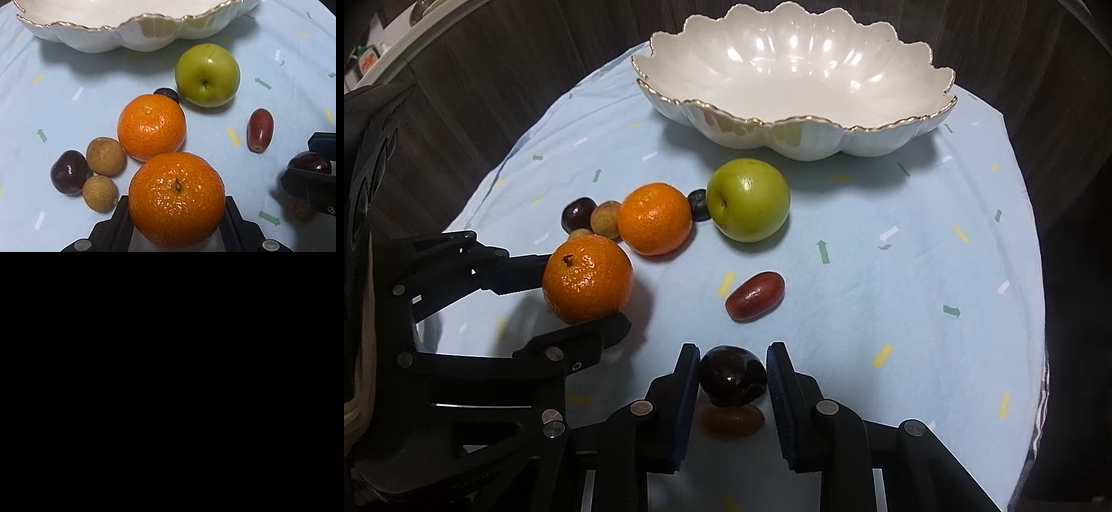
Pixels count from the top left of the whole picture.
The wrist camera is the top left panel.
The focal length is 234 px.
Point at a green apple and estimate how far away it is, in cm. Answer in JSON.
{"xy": [208, 75], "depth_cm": 15.2}
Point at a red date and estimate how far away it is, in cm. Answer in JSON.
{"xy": [260, 130], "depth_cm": 15.6}
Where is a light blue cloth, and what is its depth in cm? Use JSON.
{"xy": [20, 97], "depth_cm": 18.9}
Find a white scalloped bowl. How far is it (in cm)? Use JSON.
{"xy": [141, 31], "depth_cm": 14.9}
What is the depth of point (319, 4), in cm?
24.7
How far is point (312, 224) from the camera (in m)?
0.136
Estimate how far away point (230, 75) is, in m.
0.153
